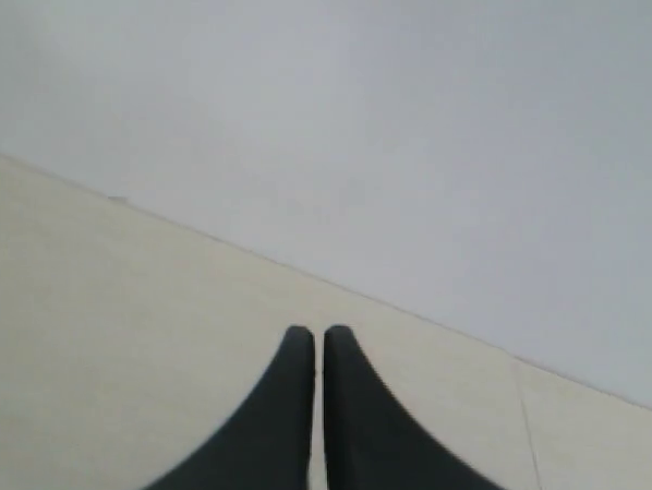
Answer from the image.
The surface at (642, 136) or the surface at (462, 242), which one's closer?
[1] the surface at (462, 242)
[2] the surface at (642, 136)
2

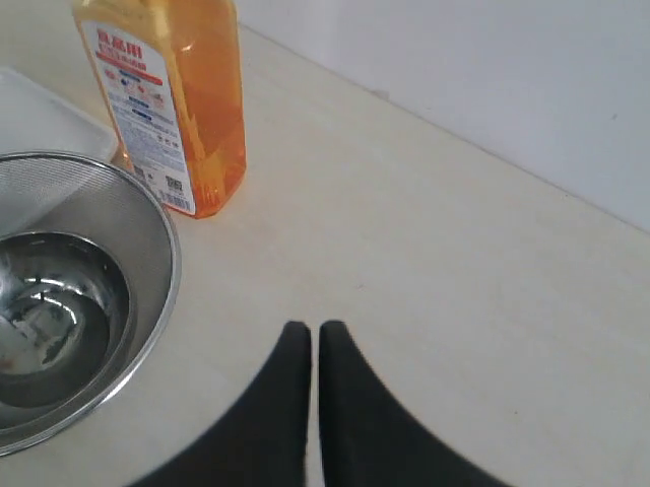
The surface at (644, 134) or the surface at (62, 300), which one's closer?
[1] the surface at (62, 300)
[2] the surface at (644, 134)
1

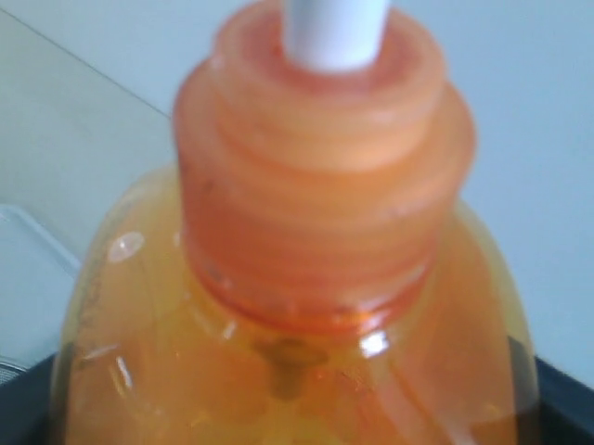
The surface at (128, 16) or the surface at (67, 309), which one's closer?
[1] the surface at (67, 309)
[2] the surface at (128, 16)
1

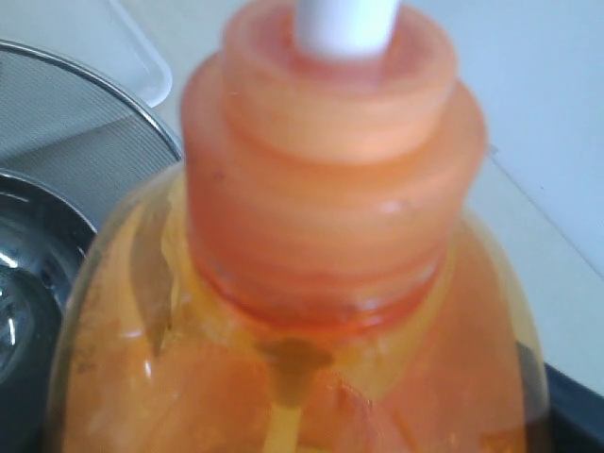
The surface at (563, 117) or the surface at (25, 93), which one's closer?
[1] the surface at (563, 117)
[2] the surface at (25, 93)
2

